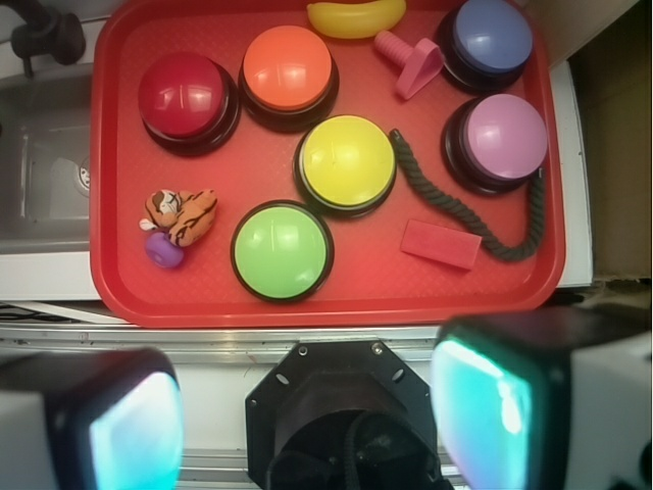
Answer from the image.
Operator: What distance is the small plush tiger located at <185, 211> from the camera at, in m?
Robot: Roughly 0.265 m from the viewpoint.
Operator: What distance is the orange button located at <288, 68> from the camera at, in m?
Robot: Roughly 0.256 m from the viewpoint.
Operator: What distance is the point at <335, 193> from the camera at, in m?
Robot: Roughly 0.263 m from the viewpoint.
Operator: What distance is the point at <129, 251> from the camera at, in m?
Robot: Roughly 0.288 m from the viewpoint.
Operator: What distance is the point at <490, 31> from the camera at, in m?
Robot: Roughly 0.269 m from the viewpoint.
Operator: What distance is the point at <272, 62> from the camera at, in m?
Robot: Roughly 0.256 m from the viewpoint.
